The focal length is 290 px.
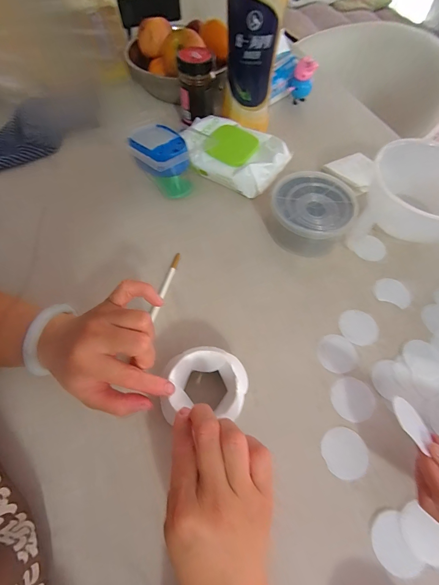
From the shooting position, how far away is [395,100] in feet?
2.52

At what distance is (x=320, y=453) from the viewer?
312mm

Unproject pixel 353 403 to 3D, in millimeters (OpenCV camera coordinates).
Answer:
(154, 127, 336)

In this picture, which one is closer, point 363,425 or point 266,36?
point 363,425

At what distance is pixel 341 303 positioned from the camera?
395 millimetres

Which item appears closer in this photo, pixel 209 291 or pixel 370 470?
pixel 370 470

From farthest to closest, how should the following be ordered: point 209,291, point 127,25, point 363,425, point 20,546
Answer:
point 127,25
point 209,291
point 363,425
point 20,546

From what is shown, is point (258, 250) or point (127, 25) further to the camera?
point (127, 25)

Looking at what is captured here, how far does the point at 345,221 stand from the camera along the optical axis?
39.6 centimetres

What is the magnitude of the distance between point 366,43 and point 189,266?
2.647 feet

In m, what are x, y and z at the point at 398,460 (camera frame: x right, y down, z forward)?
(0.192, 0.180, 0.312)

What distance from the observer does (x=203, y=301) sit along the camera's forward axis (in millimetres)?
390

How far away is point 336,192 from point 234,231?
0.16 metres

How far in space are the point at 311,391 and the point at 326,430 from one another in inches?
1.65

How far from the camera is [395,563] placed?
0.27m

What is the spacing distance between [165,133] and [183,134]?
0.03 metres

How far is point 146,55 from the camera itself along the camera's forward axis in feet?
1.99

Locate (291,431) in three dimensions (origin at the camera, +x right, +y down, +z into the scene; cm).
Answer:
(7.9, 15.3, 32.2)

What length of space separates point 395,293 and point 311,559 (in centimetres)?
32.2

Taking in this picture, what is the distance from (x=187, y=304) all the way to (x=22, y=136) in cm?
44.3

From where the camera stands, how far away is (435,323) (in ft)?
1.26

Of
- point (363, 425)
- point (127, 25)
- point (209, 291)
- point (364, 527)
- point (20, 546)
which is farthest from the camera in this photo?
point (127, 25)

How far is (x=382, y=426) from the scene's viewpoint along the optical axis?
1.063 feet
